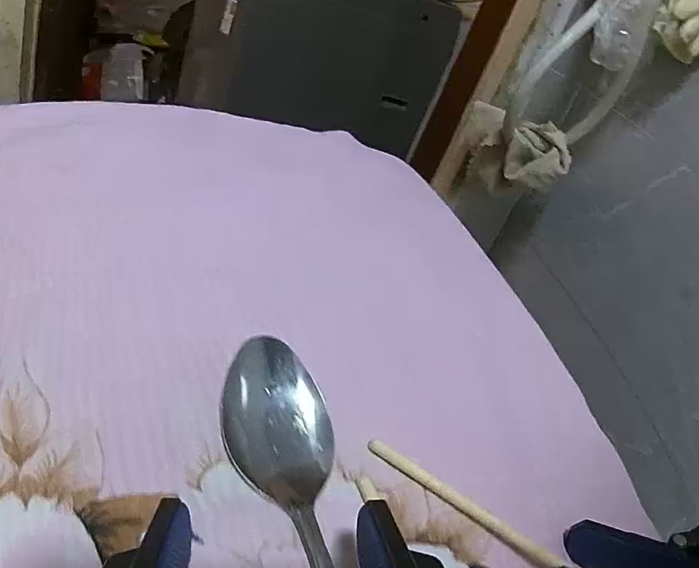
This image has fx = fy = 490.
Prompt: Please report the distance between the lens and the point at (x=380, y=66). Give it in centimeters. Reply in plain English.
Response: The distance from the camera to the point at (x=380, y=66) is 103.2 cm.

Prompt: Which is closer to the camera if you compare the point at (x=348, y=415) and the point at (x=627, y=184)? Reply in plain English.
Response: Of the point at (x=627, y=184) and the point at (x=348, y=415), the one nearer the lens is the point at (x=348, y=415).

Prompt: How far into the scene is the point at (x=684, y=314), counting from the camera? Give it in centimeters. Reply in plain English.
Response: From the lens, the point at (x=684, y=314) is about 55.3 cm away.

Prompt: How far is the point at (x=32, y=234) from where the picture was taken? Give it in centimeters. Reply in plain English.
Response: In camera coordinates, the point at (x=32, y=234) has a depth of 17.2 cm.

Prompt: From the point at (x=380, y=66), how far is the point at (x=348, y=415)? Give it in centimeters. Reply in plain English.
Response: The point at (x=380, y=66) and the point at (x=348, y=415) are 102.5 cm apart.

